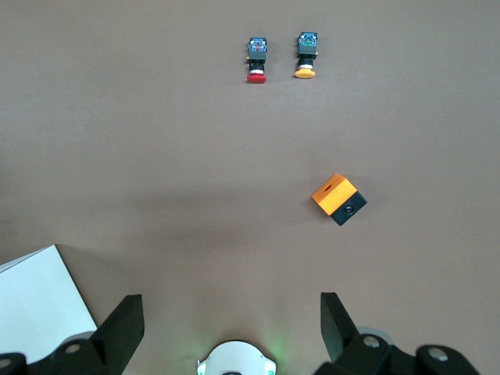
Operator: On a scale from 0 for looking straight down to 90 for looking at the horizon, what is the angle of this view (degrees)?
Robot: 11°
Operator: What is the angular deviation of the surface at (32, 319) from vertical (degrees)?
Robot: 5°
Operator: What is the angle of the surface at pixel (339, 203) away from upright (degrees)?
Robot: 89°
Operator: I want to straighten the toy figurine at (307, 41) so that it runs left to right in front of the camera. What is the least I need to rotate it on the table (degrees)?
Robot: 89°
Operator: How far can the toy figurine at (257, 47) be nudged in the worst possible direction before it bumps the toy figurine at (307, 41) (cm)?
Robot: 5.8 cm
